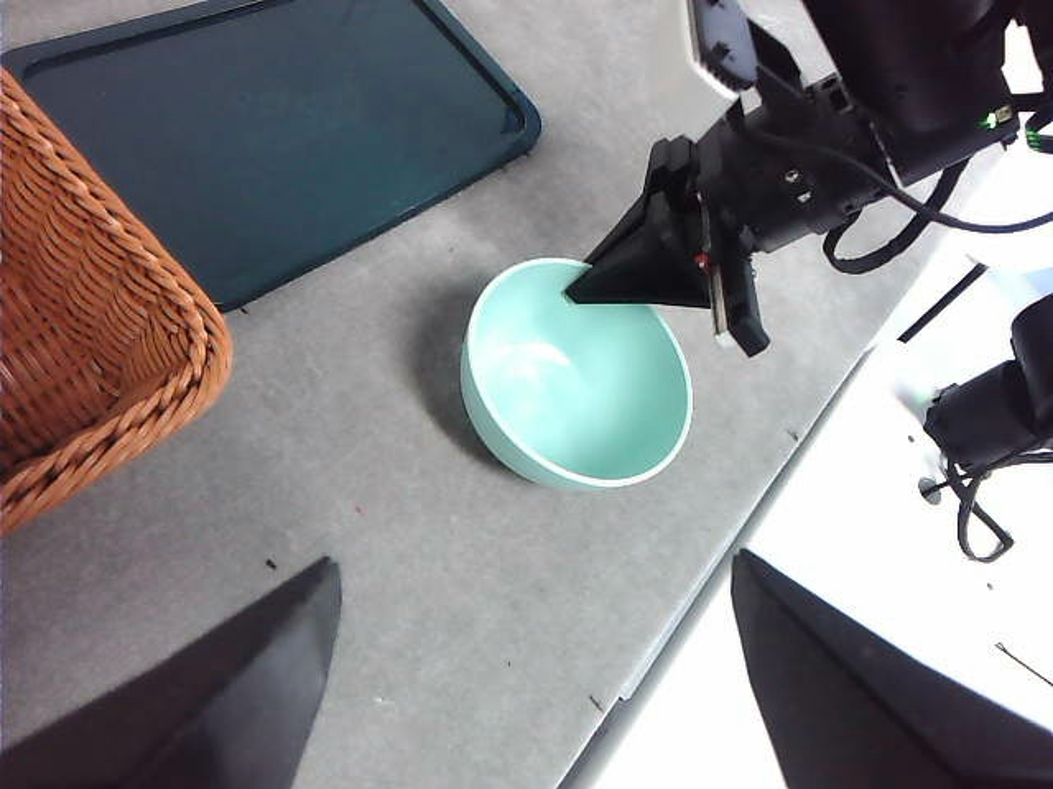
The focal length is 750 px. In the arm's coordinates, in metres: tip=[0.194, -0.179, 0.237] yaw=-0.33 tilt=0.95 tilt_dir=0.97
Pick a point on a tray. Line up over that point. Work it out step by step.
Tray: at (280, 132)
Where the gripper would land: (349, 738)
Error right in the picture ≈ -0.079 m
Error up in the picture ≈ 0.295 m
Picture right, in the arm's axes = (cos(yaw), sin(yaw)) = (cos(-0.33), sin(-0.33)) = (0.946, -0.324)
Picture up, in the arm's axes = (-sin(yaw), cos(yaw)) = (0.324, 0.946)
Move = error right × picture right + error up × picture up = -0.079 × (0.946, -0.324) + 0.295 × (0.324, 0.946) = (0.021, 0.305) m
Goal = tip + move = (0.194, -0.179) + (0.021, 0.305) = (0.215, 0.126) m
Length of the move = √(0.021² + 0.305²) = 0.306 m
Lined up before the move (within 0.02 m)? 0.306 ≥ 0.02, so no
